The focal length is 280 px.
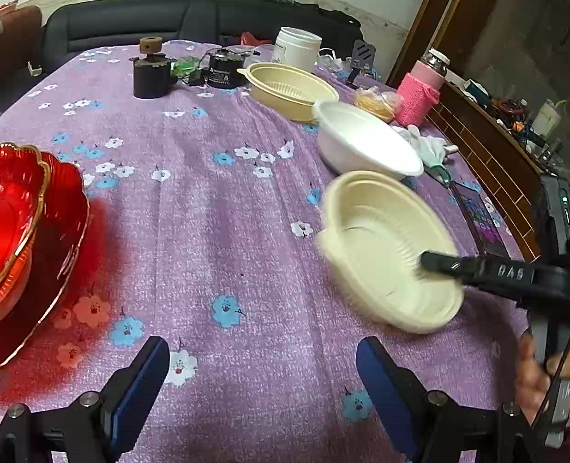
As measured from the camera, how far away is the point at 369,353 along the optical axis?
0.100 m

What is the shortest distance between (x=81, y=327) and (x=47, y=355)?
0.034 meters

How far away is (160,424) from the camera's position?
0.124m

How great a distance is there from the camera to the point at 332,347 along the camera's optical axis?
0.632ft

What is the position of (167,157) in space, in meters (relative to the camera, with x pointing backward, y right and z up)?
(-0.276, -0.122, 0.082)

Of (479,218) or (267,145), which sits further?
(479,218)

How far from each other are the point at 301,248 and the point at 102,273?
6.43 inches

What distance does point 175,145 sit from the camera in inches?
11.47

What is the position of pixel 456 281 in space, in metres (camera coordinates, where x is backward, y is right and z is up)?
(-0.221, 0.156, -0.040)

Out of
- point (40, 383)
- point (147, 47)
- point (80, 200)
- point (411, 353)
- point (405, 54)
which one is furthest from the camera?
point (405, 54)

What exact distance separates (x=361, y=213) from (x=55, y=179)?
0.883 ft

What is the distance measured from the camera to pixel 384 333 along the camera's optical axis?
0.213 meters

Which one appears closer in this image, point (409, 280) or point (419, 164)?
point (409, 280)

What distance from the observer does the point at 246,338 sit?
180 millimetres

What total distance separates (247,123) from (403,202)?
0.217m

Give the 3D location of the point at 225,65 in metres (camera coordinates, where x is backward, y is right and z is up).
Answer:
(-0.397, -0.089, 0.272)

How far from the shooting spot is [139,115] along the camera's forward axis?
0.317 meters

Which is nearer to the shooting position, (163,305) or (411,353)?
(163,305)

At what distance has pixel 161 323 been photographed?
0.550 feet

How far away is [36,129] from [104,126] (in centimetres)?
11.1

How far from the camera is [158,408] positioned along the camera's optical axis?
13.1 cm

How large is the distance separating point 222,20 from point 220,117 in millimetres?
1234

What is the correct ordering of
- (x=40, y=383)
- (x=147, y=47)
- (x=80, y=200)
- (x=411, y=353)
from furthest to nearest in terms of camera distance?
(x=147, y=47)
(x=411, y=353)
(x=80, y=200)
(x=40, y=383)
